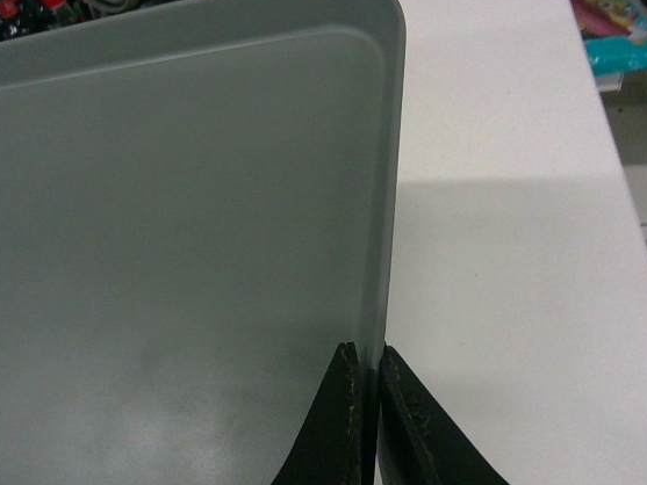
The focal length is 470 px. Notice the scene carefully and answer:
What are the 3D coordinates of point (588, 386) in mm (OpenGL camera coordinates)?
(124, -68, -219)

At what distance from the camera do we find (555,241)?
265mm

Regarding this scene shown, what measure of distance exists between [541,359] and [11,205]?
0.239 m

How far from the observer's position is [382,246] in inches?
4.62

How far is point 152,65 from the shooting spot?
0.188 meters

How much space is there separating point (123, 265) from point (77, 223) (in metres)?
0.028

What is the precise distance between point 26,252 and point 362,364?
0.119 meters

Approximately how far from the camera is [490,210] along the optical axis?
0.941 ft

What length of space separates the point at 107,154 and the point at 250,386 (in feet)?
0.338

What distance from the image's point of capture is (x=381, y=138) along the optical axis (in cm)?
14.1

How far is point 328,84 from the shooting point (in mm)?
156

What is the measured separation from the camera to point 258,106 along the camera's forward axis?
156mm

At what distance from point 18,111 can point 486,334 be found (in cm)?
24.1

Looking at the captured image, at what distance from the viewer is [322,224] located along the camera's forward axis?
125 millimetres

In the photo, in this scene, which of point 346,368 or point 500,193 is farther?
point 500,193

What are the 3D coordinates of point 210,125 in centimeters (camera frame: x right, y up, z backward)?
(-3.7, 3.9, -15.6)

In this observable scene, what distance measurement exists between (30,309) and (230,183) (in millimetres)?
69

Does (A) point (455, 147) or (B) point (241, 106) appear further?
(A) point (455, 147)

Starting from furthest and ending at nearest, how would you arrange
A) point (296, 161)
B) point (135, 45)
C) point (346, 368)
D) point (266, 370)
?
point (135, 45), point (296, 161), point (266, 370), point (346, 368)

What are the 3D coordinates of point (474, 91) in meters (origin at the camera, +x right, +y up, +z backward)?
(0.112, 0.113, -0.352)

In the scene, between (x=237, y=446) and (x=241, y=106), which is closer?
(x=237, y=446)

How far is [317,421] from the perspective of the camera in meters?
0.074

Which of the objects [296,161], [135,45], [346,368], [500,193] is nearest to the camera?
[346,368]
